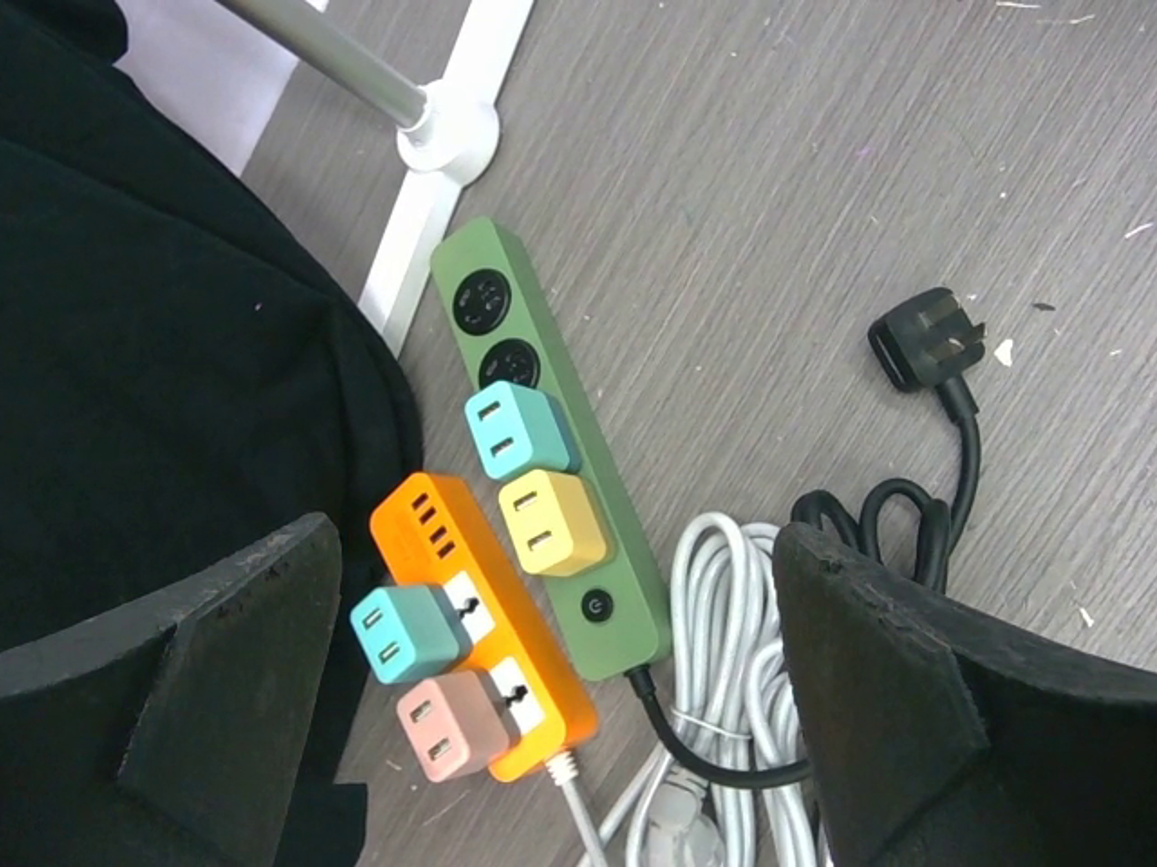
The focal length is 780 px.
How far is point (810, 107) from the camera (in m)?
0.369
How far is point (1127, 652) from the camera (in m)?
0.282
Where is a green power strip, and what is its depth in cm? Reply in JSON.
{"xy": [613, 596], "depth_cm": 35.2}
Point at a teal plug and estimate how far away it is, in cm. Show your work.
Pixel: (517, 423)
Edge pixels: (503, 381), (532, 468)
Apparent size = √((532 − 503)² + (468 − 381)²) = 92 px
Real size ≈ 4.1 cm
Distance from the camera = focal length × real size / apparent size = 780 × 4.1 / 92 = 34.8 cm
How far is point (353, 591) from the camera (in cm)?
42.5
